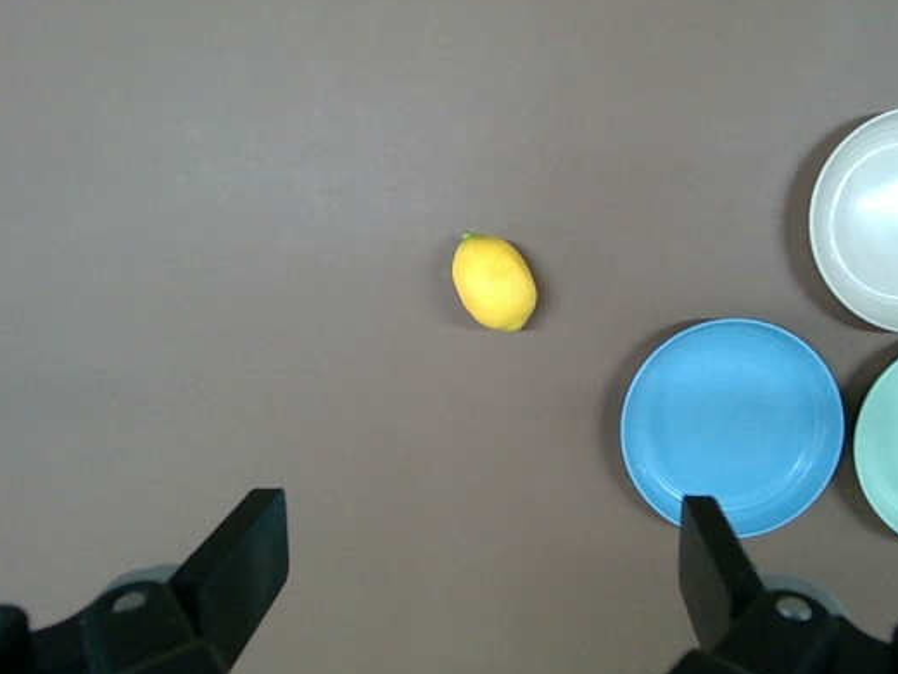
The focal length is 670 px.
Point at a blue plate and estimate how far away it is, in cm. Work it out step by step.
Location: (734, 406)
Endpoints: (622, 427), (843, 427)
Apparent size = 843 − 622 = 221 px
Physical size ≈ 19.7 cm
Depth = focal length × physical size / apparent size = 670 × 19.7 / 221 = 59.7 cm
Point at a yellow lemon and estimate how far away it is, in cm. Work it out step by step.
Location: (493, 277)
Endpoints: (494, 237), (494, 329)
Apparent size = 329 − 237 = 92 px
Physical size ≈ 7.7 cm
Depth = focal length × physical size / apparent size = 670 × 7.7 / 92 = 56.1 cm
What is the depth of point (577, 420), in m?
0.619
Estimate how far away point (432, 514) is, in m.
0.625
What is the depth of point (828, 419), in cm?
59.9
